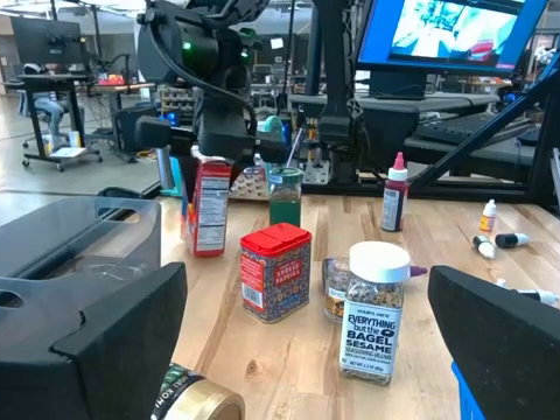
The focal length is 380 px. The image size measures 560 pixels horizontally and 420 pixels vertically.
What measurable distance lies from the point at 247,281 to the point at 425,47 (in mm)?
967

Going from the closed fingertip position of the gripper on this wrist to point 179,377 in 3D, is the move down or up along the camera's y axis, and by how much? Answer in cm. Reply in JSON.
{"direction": "down", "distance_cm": 8.6}

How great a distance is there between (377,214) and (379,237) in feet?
0.29

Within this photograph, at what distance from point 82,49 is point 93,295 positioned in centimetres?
384.7

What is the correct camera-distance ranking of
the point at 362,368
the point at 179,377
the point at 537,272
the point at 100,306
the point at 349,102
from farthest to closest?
the point at 349,102, the point at 537,272, the point at 362,368, the point at 179,377, the point at 100,306

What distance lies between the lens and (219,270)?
1.619 feet

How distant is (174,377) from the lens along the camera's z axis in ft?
0.78

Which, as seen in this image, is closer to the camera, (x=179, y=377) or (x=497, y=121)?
(x=179, y=377)

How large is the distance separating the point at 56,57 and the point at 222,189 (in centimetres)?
372.9

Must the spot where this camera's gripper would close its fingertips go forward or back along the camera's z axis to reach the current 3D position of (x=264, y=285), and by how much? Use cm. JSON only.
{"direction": "forward", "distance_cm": 27.2}

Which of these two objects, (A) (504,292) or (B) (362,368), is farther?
(B) (362,368)

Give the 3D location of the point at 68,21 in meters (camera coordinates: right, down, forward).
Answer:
(-1.898, -1.688, 3.345)

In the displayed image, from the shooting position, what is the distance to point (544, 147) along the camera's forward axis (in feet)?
2.33

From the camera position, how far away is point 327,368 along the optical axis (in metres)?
0.35

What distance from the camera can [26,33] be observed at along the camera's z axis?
10.584 feet

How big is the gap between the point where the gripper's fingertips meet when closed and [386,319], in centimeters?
22.0

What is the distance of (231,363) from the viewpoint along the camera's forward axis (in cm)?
35.5

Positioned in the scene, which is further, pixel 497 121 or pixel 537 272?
pixel 497 121

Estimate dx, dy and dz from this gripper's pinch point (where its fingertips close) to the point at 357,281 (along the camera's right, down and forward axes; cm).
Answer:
(5.4, 3.8, 19.7)

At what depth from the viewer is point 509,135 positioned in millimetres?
898

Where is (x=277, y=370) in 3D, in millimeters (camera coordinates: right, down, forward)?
(-3, 149, 348)

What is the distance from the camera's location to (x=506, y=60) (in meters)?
1.22

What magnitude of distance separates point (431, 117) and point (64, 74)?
3.50m

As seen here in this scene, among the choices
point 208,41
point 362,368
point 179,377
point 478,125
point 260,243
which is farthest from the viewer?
point 478,125

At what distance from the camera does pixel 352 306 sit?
0.31m

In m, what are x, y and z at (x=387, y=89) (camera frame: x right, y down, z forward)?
(0.329, -0.368, 1.159)

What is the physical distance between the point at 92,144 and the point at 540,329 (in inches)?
159.21
